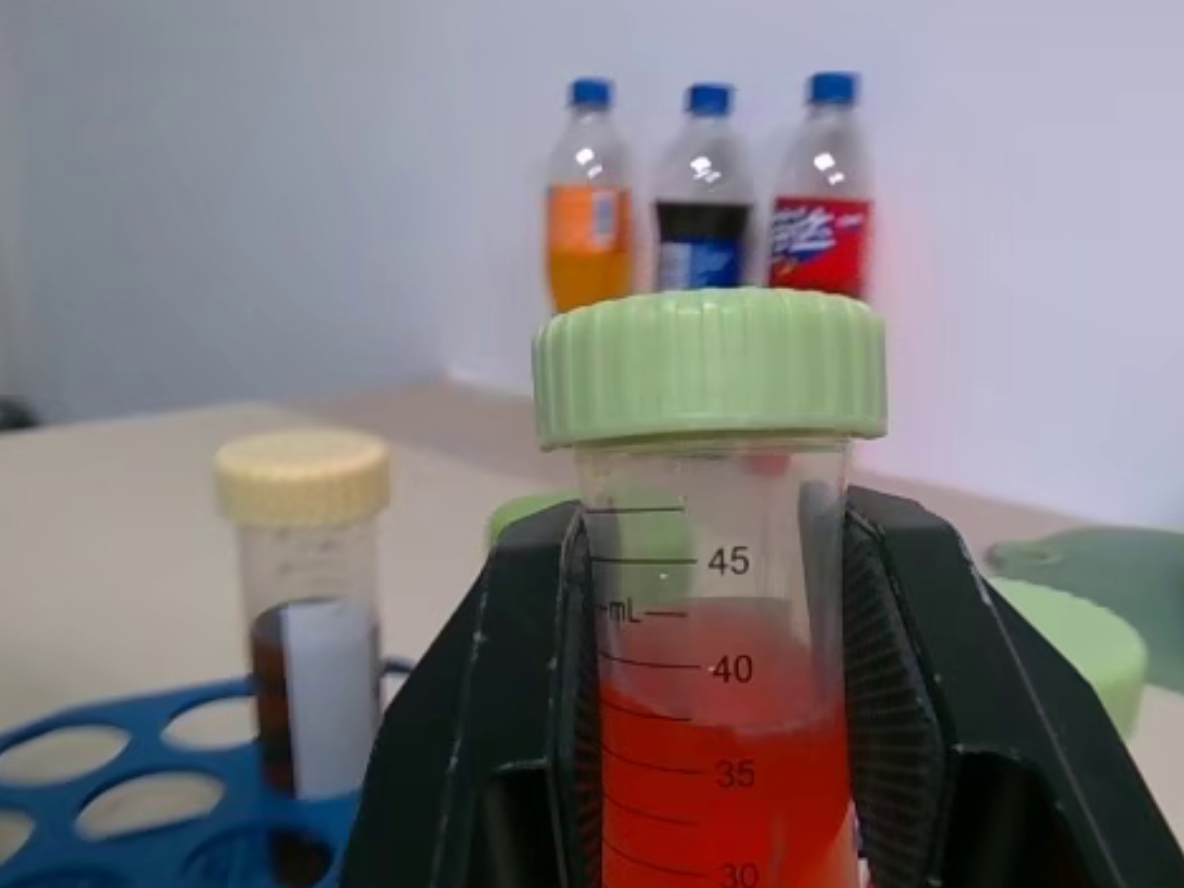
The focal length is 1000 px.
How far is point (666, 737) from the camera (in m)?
0.092
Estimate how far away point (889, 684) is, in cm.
7.6
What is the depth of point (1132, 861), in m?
0.061
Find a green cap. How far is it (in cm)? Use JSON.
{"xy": [702, 363], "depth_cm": 8.0}
